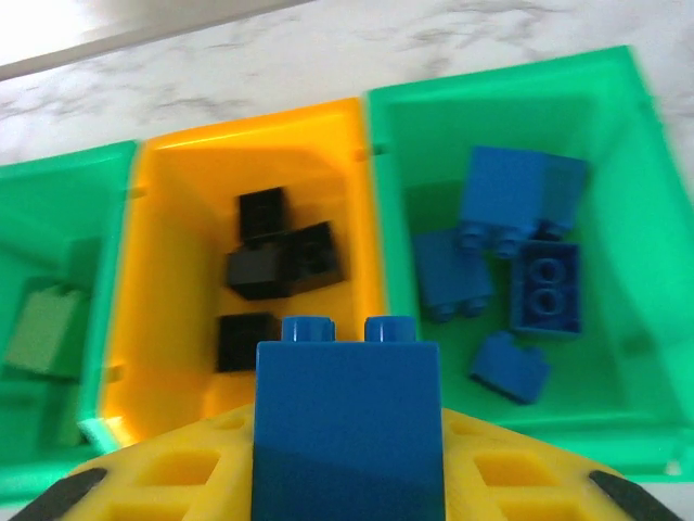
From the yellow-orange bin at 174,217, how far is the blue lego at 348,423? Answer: 19 cm
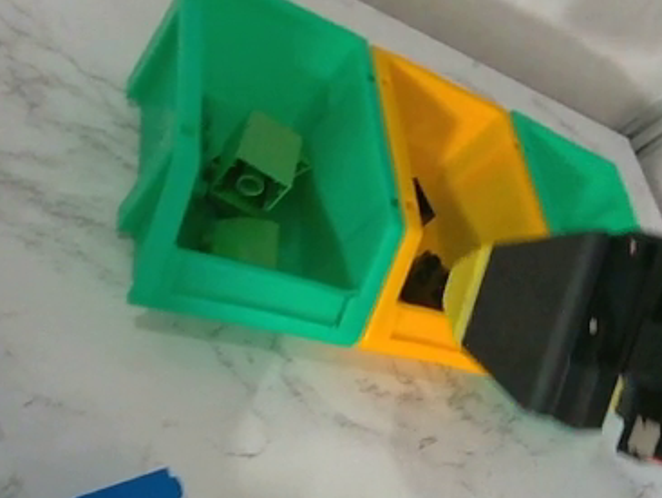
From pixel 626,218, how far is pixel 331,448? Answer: 30 cm
